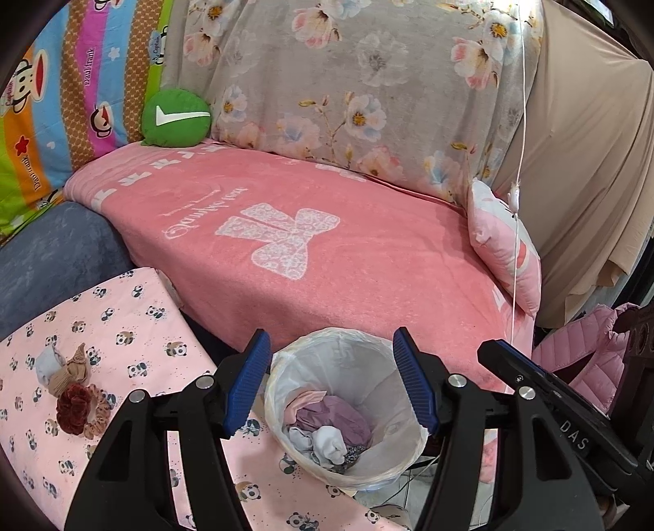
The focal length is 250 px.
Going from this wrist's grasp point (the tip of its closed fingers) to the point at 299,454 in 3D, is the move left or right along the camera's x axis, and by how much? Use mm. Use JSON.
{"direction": "left", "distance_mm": 39}

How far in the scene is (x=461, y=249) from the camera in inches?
25.71

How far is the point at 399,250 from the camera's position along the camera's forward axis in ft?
1.90

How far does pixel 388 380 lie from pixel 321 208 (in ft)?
1.46

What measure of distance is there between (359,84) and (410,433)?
955 mm

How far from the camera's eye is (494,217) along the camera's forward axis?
0.58 m

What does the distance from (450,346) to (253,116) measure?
104.6 cm

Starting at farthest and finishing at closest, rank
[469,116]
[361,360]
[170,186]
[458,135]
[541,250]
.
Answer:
1. [541,250]
2. [458,135]
3. [469,116]
4. [170,186]
5. [361,360]

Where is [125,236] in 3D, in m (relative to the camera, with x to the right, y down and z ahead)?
(-0.534, -0.081, 0.481)

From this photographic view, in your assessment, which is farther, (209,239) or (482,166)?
(482,166)

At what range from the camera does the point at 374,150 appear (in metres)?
0.84

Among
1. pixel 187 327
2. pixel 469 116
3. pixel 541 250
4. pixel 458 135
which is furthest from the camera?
pixel 541 250

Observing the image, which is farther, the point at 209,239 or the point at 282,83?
the point at 282,83

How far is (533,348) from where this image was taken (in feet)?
2.23

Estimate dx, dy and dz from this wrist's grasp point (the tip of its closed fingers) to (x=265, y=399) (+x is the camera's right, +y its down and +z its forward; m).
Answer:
(-0.084, 0.132, 0.149)

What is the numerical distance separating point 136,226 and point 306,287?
433 mm

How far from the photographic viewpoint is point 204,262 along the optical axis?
1.379 feet

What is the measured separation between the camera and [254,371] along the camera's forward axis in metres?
0.10

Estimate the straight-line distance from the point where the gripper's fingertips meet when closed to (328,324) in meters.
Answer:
0.28

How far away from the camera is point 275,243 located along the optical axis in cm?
49.3

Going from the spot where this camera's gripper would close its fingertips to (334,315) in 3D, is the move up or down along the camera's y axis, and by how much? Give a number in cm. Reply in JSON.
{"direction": "down", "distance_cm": 4.2}

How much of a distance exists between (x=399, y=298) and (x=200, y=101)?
1.18m

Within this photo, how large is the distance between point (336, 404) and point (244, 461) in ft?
0.90

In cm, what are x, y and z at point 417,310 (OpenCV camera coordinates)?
(15.6, 7.9, 44.2)

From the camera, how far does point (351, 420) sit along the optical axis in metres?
0.44

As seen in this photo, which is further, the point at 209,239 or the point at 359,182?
the point at 359,182

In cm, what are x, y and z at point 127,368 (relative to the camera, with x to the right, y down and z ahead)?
(-29.9, 14.7, 25.3)
